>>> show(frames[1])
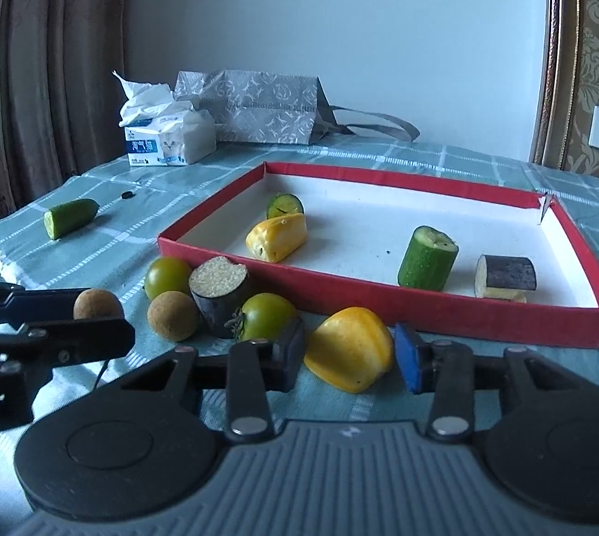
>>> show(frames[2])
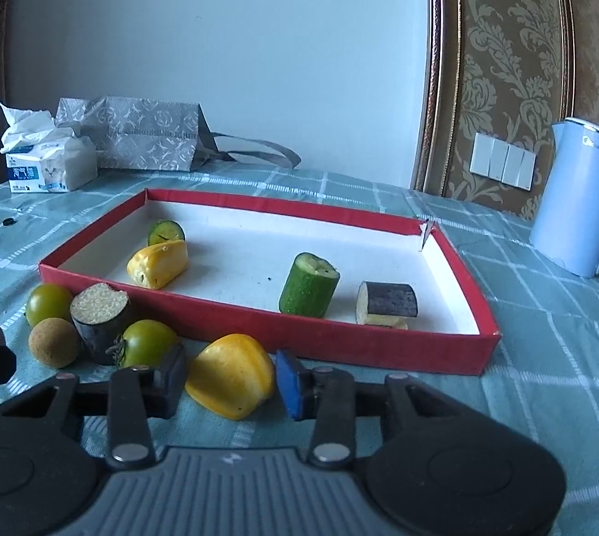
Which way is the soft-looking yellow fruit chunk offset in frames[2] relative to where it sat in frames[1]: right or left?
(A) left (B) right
A
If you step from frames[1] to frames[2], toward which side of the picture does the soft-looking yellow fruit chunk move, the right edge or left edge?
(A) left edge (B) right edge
A
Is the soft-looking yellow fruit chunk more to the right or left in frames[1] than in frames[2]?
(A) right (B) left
A
